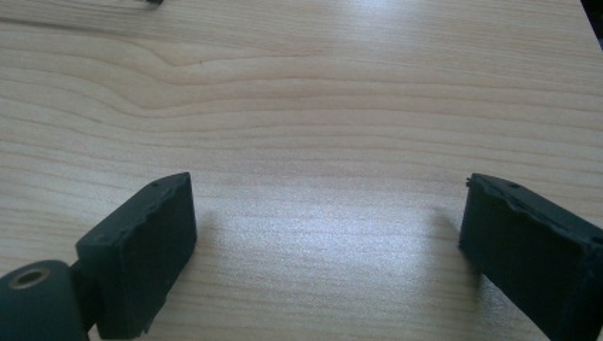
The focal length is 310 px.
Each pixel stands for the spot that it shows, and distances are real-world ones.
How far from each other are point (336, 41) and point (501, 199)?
104mm

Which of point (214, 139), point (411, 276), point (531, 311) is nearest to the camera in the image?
point (531, 311)

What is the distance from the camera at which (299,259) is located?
10.0cm

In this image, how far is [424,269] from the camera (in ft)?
0.324

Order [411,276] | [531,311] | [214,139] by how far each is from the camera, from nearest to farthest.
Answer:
[531,311], [411,276], [214,139]

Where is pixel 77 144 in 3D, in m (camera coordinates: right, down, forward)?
(-0.087, -0.010, 0.119)

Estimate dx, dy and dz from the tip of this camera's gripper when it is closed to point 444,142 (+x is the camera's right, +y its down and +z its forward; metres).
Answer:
(0.047, -0.017, 0.008)

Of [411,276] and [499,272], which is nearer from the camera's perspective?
[499,272]

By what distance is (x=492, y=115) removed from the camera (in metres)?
0.126

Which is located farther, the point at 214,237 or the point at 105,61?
the point at 105,61

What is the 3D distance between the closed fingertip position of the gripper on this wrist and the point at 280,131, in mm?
29

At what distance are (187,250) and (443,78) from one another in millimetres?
123

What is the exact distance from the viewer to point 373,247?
0.102 metres

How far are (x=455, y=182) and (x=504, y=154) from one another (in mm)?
24

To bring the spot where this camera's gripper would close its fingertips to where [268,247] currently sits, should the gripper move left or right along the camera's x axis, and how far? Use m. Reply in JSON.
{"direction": "left", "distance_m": 0.020}

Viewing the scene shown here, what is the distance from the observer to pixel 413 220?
0.348 ft

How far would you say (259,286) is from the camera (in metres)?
0.096

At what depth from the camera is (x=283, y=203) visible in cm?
10.9

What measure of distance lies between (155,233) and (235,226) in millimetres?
38

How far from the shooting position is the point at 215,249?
0.331ft

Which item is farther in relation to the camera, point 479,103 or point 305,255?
point 479,103

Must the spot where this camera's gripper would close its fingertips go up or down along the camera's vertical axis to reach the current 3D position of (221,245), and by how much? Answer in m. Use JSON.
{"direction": "down", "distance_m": 0.018}

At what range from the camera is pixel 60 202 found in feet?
0.353

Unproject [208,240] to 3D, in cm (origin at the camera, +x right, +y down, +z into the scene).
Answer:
(-3.1, 2.3, 10.2)

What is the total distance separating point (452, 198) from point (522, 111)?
5.4 cm

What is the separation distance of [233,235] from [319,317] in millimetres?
37

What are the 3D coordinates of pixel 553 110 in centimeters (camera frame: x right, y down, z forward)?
(10.5, -2.5, 12.7)
